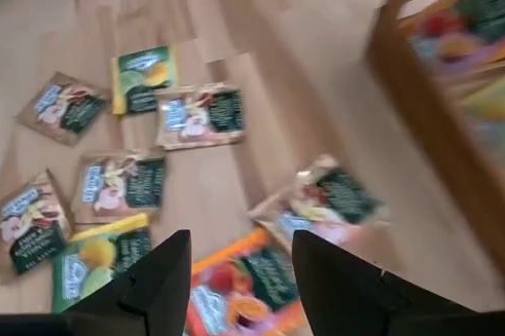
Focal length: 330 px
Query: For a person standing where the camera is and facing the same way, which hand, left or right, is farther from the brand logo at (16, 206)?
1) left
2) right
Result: 2
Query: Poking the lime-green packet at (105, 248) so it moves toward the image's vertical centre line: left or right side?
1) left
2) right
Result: 1
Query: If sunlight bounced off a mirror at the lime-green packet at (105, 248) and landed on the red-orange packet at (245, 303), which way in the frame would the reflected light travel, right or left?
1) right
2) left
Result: 1
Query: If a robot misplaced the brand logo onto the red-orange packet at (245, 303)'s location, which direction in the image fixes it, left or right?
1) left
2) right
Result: 1
